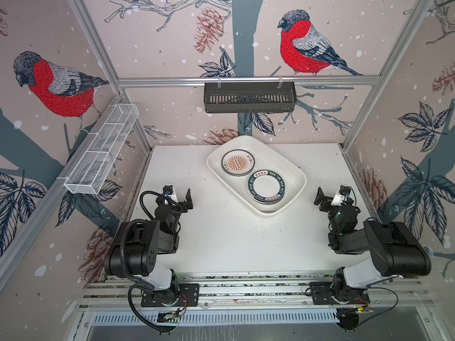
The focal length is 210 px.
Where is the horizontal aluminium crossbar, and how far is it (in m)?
(203, 82), 0.920 m
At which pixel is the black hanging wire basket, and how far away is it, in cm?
(219, 97), 95.7 cm
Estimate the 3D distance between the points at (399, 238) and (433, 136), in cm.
40.5
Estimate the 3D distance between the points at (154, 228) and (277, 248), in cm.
54.6
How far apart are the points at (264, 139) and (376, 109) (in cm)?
57.6
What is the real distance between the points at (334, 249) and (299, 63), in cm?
77.3
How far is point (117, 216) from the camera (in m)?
0.977
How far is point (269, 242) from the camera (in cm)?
87.3
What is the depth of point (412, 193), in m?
0.785
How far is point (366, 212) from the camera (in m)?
0.967
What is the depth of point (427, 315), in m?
0.708
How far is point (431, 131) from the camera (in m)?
0.692
